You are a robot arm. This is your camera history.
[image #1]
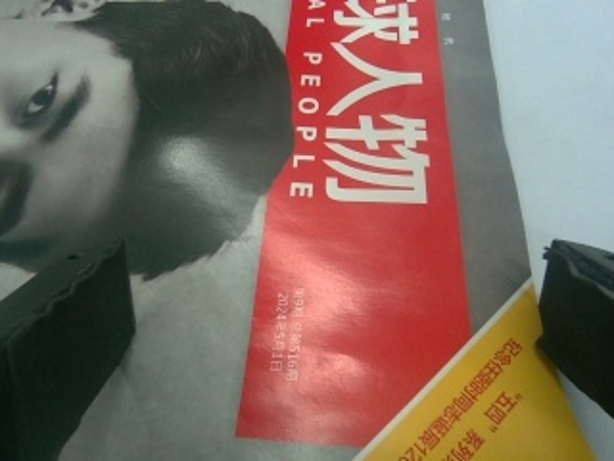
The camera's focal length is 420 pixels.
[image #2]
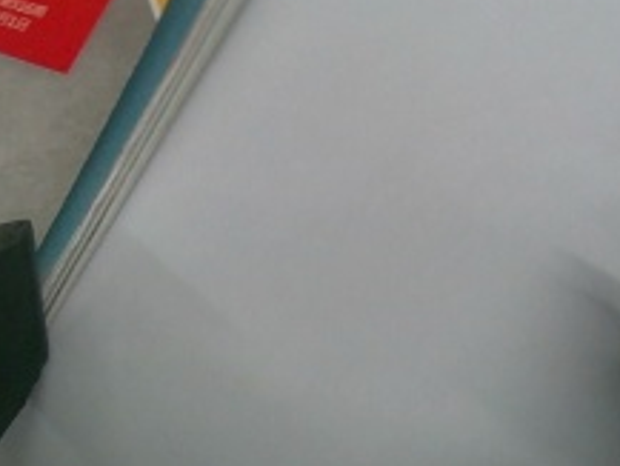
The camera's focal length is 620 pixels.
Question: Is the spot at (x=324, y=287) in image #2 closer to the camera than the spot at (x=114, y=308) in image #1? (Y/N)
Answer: N

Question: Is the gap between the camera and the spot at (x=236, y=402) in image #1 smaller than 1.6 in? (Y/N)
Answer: N

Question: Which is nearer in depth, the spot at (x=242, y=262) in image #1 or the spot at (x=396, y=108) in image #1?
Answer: the spot at (x=242, y=262) in image #1

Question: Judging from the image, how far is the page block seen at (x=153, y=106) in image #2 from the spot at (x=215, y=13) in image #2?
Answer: 1.0 in

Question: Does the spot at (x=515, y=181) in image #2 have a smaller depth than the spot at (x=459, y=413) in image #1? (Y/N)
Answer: N

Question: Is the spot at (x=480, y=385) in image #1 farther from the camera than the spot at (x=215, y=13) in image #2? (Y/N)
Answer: N

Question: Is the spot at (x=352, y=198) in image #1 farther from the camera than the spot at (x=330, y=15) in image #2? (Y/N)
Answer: N

